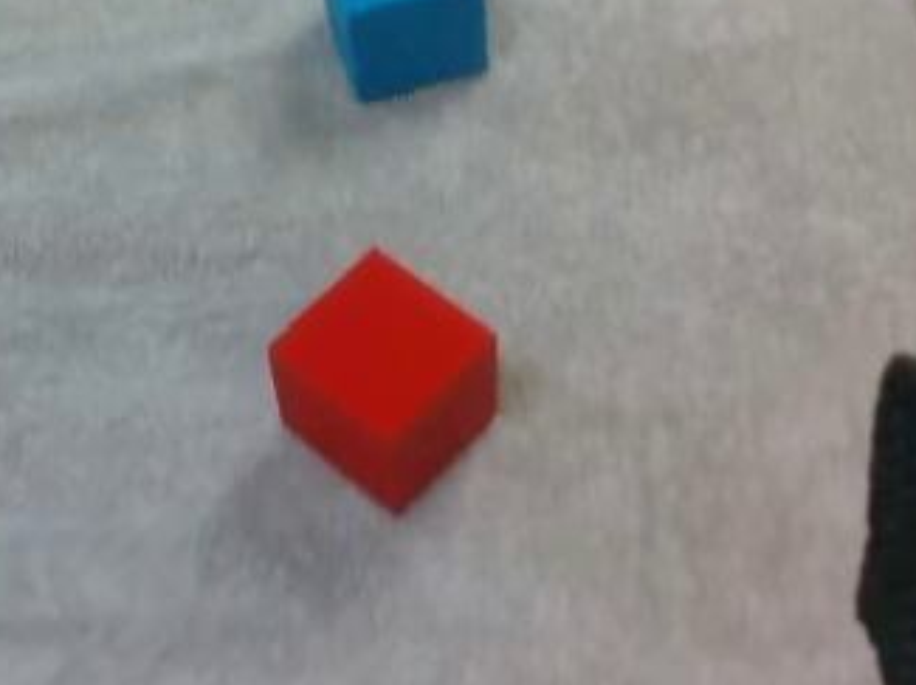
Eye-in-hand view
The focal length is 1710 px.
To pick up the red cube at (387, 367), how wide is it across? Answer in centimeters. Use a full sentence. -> The real-world width of the red cube at (387, 367) is close to 5.0 cm.
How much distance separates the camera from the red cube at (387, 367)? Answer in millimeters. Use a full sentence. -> In camera coordinates, the red cube at (387, 367) has a depth of 407 mm.
